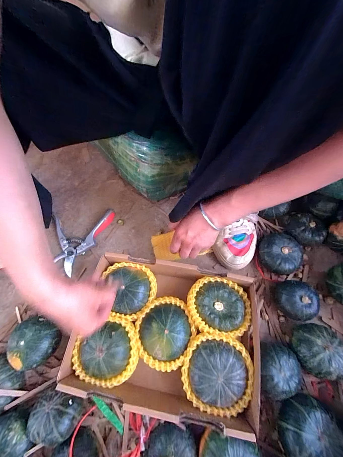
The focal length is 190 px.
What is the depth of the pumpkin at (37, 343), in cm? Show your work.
Edge pixels: (7, 343), (60, 343)
True span ≈ 10.0 cm
Span in pixels = 60 - 7 = 53 px
Distance = focal length * true span / span in pixels = 190 * 10.0 / 53 = 35.8 cm
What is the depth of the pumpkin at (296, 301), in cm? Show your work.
Edge pixels: (274, 301), (319, 301)
True span ≈ 8.8 cm
Span in pixels = 319 - 274 = 45 px
Distance = focal length * true span / span in pixels = 190 * 8.8 / 45 = 37.2 cm
